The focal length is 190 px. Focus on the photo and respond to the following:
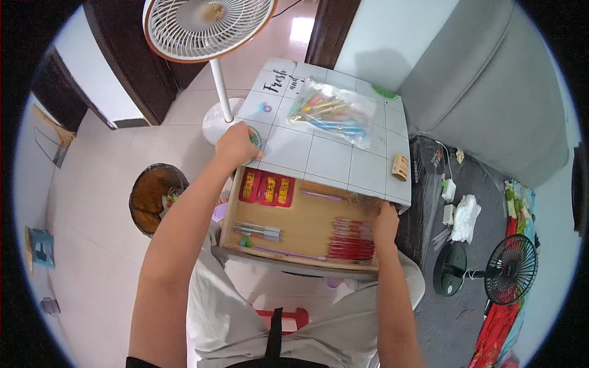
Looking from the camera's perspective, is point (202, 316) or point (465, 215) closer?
point (202, 316)

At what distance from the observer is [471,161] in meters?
0.514

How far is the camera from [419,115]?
0.481 meters

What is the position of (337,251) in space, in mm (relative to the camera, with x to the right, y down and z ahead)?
(102, 169, 491)

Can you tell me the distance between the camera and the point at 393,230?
0.397 meters

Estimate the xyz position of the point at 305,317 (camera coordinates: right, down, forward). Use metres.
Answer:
(0.022, 0.528, 0.655)

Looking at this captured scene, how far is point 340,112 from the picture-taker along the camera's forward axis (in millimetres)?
448

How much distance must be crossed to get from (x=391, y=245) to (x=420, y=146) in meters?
0.337

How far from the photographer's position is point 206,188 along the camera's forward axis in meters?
0.256

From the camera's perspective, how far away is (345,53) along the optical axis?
49.2 cm

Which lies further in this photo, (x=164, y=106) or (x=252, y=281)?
(x=164, y=106)

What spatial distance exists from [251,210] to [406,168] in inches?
16.75

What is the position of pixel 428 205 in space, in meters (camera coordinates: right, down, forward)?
(0.366, 0.044, 0.443)

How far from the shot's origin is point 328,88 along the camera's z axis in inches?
18.43

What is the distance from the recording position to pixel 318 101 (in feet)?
1.490

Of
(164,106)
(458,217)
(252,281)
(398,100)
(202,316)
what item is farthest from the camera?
(164,106)

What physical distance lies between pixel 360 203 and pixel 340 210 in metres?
0.069

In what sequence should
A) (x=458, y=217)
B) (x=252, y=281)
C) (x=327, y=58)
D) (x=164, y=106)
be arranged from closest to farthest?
(x=458, y=217)
(x=327, y=58)
(x=252, y=281)
(x=164, y=106)

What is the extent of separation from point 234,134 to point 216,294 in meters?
0.320

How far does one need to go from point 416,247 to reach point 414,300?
16.5 cm

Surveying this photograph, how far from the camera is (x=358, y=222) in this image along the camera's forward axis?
0.523m

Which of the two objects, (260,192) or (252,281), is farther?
(252,281)

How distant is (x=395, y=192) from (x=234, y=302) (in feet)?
1.518
